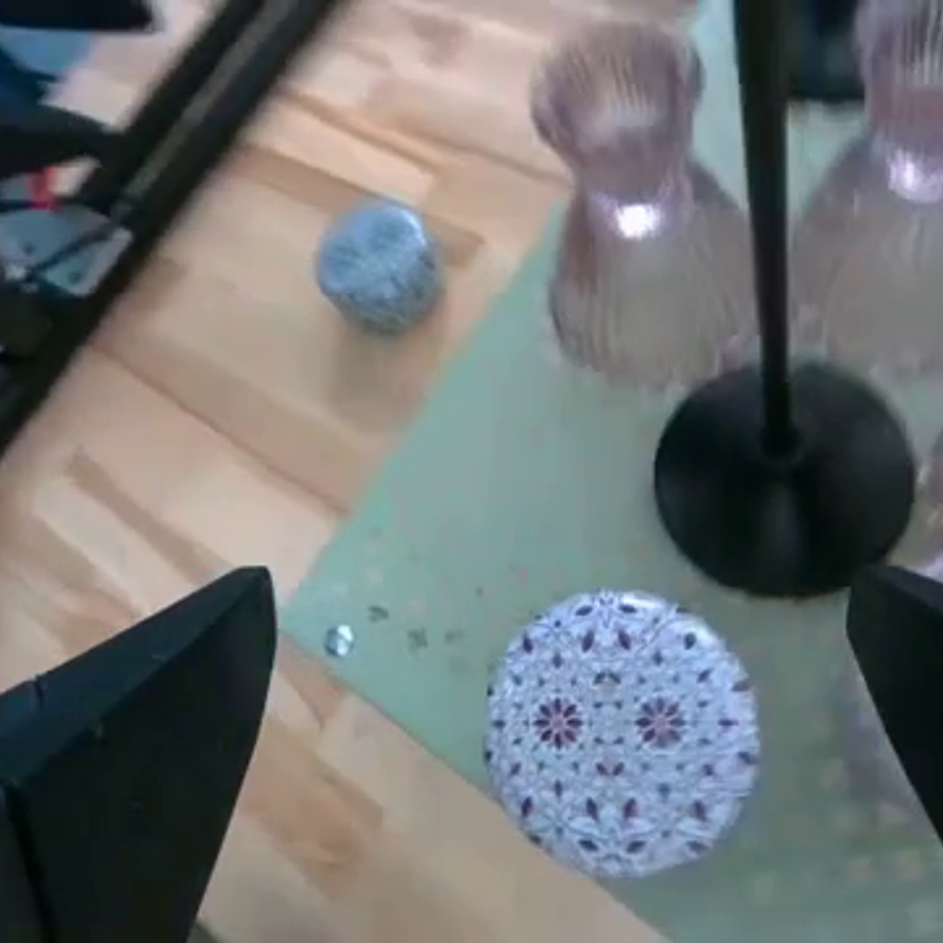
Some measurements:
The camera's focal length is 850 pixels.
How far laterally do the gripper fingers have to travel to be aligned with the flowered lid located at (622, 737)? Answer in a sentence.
The left/right displacement of the flowered lid located at (622, 737) relative to the tool tip is 15 millimetres to the right.

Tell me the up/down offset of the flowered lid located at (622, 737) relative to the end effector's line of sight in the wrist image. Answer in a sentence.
In the end effector's frame, the flowered lid located at (622, 737)'s up/down displacement from the approach line is 65 millimetres down.

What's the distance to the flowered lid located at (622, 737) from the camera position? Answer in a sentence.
From the viewpoint of this photo, the flowered lid located at (622, 737) is 186 millimetres away.

